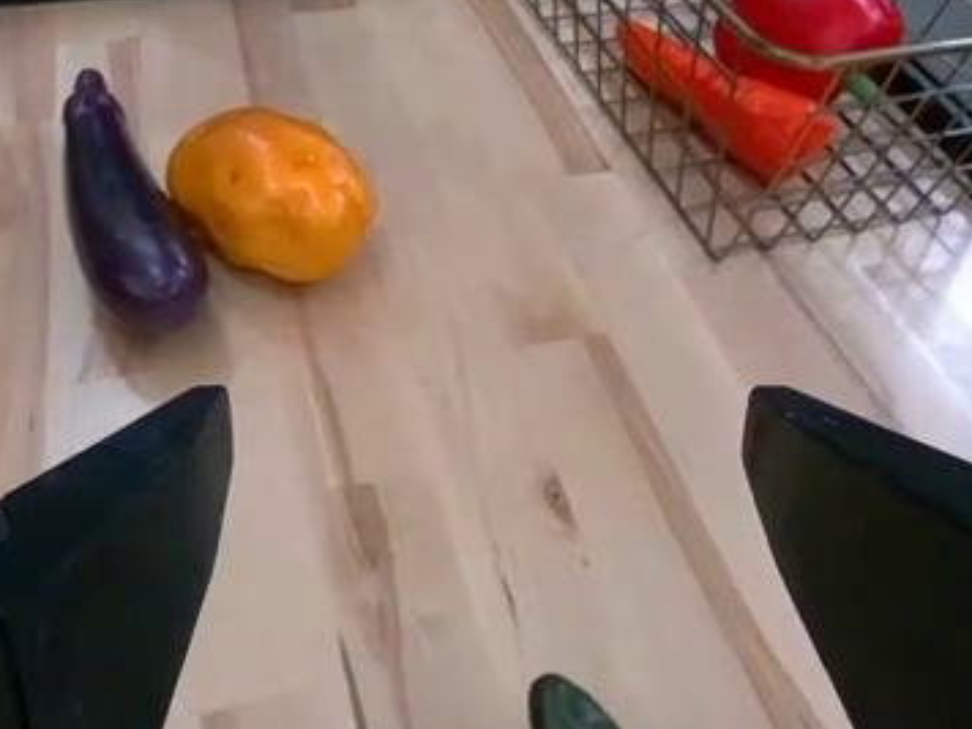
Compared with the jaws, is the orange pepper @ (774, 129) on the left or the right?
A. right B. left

A

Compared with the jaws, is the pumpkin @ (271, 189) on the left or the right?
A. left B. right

A

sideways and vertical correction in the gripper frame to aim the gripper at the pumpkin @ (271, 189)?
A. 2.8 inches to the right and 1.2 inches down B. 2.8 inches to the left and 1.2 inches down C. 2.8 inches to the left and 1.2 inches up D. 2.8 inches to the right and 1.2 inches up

B

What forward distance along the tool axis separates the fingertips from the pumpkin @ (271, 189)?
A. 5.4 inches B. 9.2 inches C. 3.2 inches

B

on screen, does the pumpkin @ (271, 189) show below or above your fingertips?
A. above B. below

A

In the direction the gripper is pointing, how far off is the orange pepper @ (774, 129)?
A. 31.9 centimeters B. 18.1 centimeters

A

